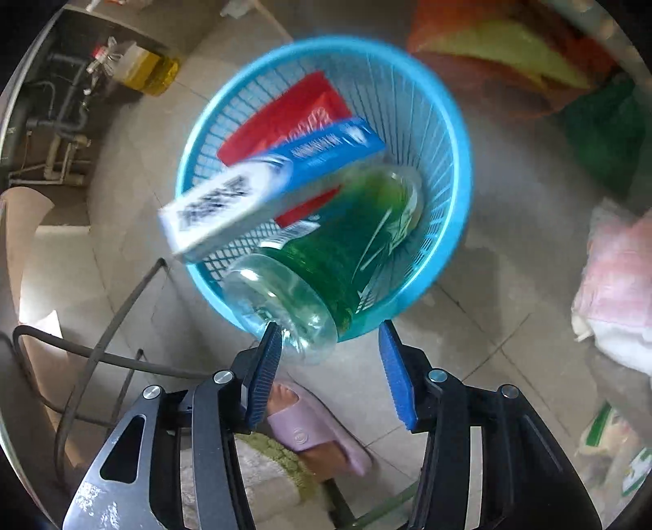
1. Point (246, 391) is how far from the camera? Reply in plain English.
Point (246, 391) has a depth from the camera of 2.6 inches.
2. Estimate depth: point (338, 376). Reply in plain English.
The distance between the lens and point (338, 376) is 14.4 inches.
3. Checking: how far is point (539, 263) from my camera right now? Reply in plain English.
By my estimate, point (539, 263) is 9.9 inches from the camera.
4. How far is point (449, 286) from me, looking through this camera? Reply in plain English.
Point (449, 286) has a depth from the camera of 11.8 inches.
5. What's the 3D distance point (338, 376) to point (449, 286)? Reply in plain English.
Measured in 3D, the distance from point (338, 376) to point (449, 286) is 8.4 inches.
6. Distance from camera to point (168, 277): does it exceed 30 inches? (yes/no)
No.
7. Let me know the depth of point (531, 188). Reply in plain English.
Point (531, 188) has a depth from the camera of 9.5 inches.
